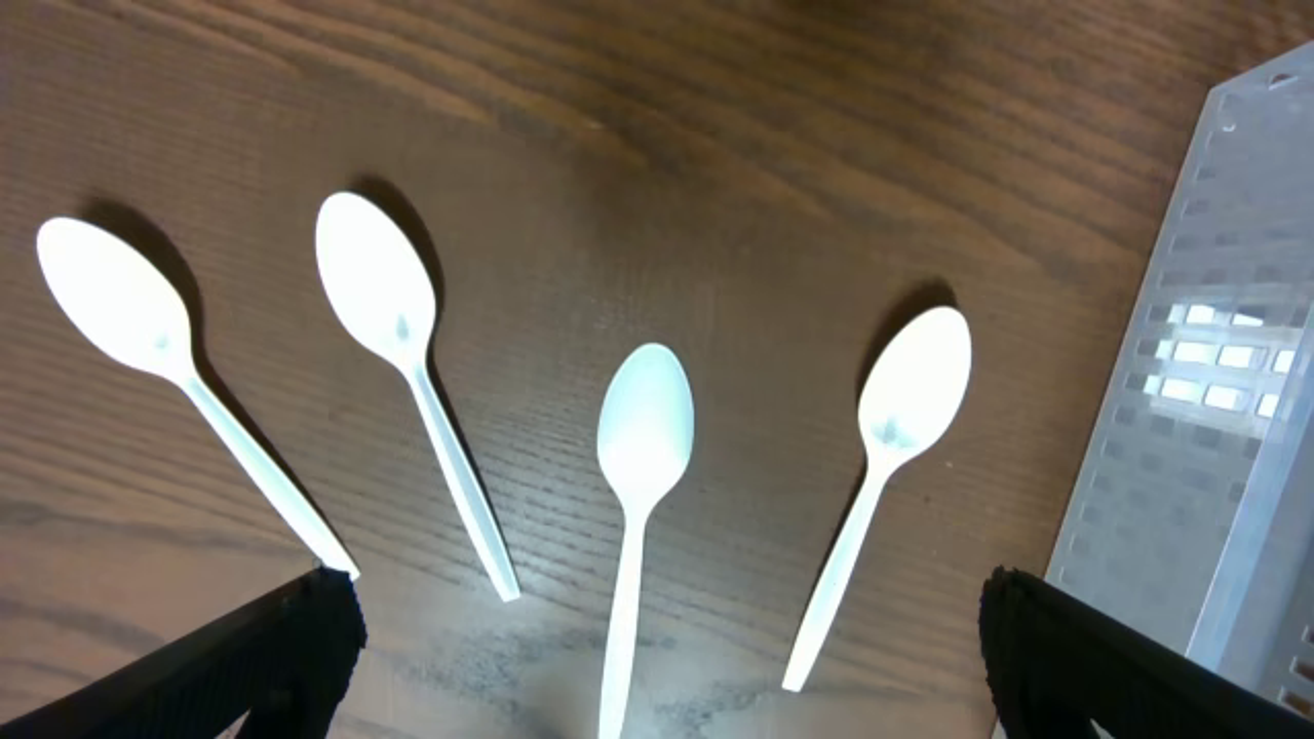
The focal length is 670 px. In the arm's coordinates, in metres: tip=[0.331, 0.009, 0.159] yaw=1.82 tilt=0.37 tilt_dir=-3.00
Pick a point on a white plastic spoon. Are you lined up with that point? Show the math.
White plastic spoon: at (372, 267)
Going straight down, the gripper lands at: (640, 420)
Error right in the picture ≈ -0.098 m
Error up in the picture ≈ 0.057 m
Picture right, in the arm's axes = (cos(yaw), sin(yaw)) = (cos(1.82), sin(1.82)) = (-0.247, 0.969)
Picture up, in the arm's axes = (-sin(yaw), cos(yaw)) = (-0.969, -0.247)
Move = error right × picture right + error up × picture up = -0.098 × (-0.247, 0.969) + 0.057 × (-0.969, -0.247) = (-0.031, -0.109) m
Goal = tip + move = (0.331, 0.009) + (-0.031, -0.109) = (0.300, -0.100) m
Distance to move = √((-0.031)² + (-0.109)²) = 0.113 m
Lined up (within 0.02 m)? 0.113 ≥ 0.02, so no
